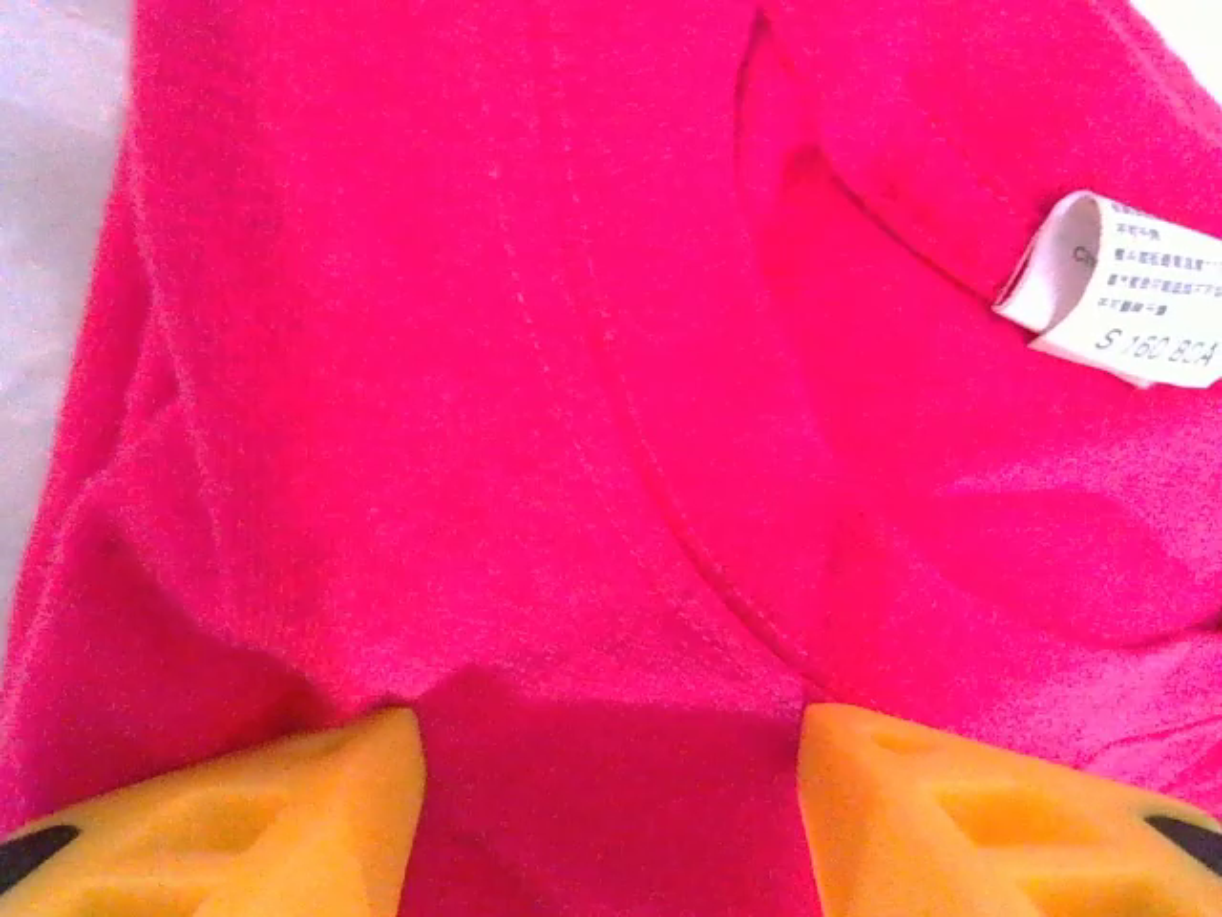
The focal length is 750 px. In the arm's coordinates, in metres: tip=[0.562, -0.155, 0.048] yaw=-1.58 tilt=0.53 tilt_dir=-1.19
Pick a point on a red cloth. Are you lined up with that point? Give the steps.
Red cloth: at (554, 390)
Where the gripper would land: (588, 724)
Error right in the picture ≈ -0.002 m
Error up in the picture ≈ 0.044 m
Picture right, in the arm's axes = (cos(yaw), sin(yaw)) = (cos(-1.58), sin(-1.58)) = (-0.009, -1.000)
Picture up, in the arm's axes = (-sin(yaw), cos(yaw)) = (1.000, -0.009)
Move = error right · picture right + error up · picture up = -0.002 · (-0.009, -1.000) + 0.044 · (1.000, -0.009) = (0.044, 0.002) m
New position = tip + move = (0.562, -0.155) + (0.044, 0.002) = (0.606, -0.153) m
Distance to move = √(0.044² + 0.002²) = 0.044 m
Lined up (within 0.02 m)? 0.044 ≥ 0.02, so no
